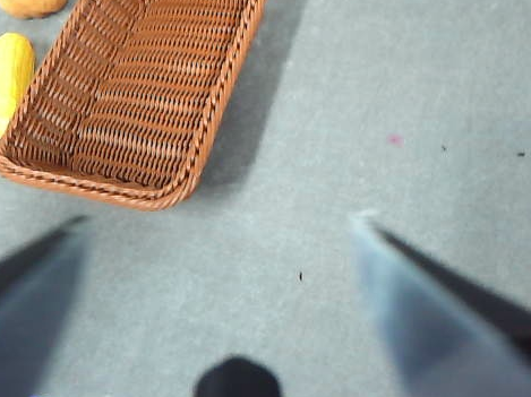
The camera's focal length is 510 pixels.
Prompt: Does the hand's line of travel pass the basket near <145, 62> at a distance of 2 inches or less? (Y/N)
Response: N

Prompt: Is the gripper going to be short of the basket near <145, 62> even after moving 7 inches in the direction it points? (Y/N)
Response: Y

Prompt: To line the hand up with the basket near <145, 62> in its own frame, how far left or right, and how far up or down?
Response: 3.4 inches left, then 2.0 inches down

